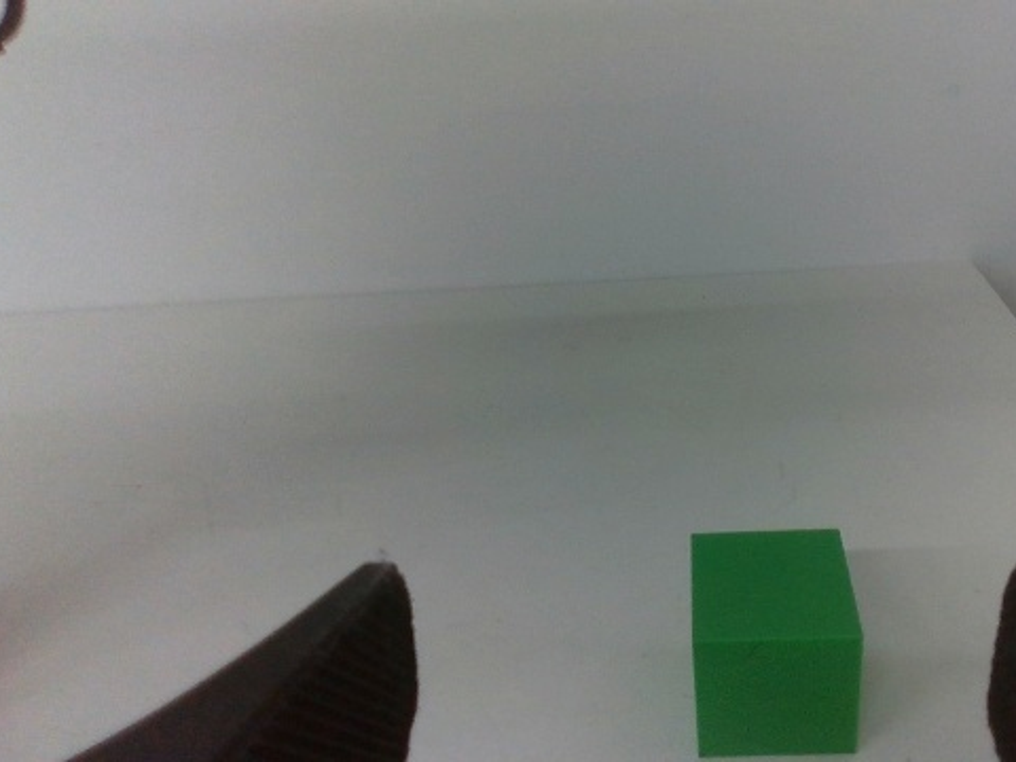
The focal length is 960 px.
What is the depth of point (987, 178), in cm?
62.5
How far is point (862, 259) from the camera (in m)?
0.65
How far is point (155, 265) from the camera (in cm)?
64.3
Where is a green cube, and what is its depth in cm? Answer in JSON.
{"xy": [773, 633], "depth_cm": 28.7}
